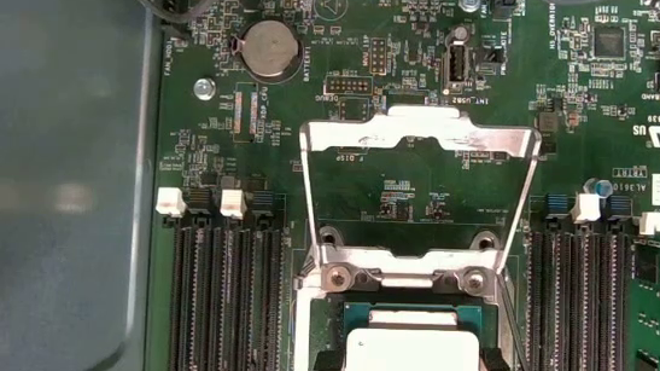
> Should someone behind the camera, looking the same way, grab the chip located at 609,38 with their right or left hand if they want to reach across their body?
left
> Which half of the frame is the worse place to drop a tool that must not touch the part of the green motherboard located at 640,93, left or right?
right
